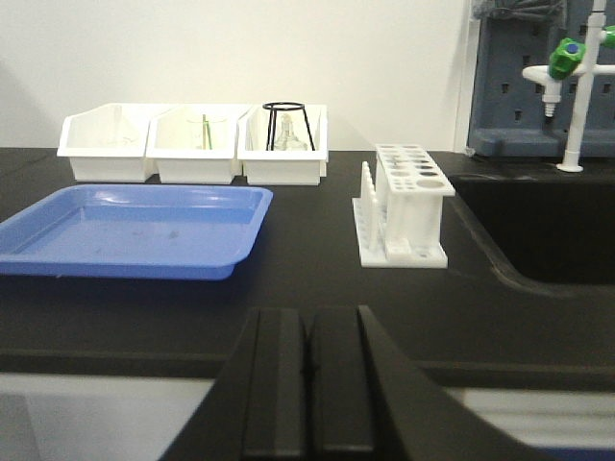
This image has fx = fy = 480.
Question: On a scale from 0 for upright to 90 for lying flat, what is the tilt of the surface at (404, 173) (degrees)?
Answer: 90 degrees.

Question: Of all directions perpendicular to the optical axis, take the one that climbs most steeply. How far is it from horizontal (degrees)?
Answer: 67 degrees.

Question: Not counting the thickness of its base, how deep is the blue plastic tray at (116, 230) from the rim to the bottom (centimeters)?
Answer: 3.0 centimeters.

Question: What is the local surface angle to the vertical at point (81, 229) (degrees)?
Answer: 89 degrees.

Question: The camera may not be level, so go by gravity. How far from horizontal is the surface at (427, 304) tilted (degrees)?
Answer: 0 degrees.

